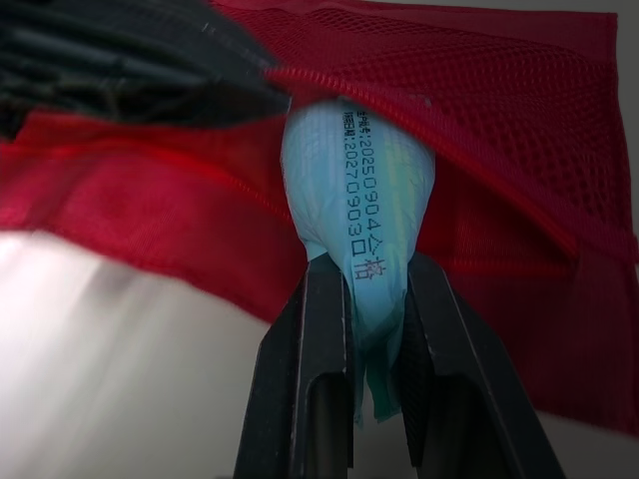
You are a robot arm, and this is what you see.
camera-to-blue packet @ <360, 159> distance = 8.3 cm.
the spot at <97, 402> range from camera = 11.1 cm.
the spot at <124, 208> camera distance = 13.4 cm.
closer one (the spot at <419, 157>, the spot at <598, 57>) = The spot at <419, 157>.
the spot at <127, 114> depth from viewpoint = 9.9 cm.
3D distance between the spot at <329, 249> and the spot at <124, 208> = 9.0 cm.
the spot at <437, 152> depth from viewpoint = 9.2 cm.
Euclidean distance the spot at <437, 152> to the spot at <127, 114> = 7.8 cm.
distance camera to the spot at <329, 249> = 7.8 cm.
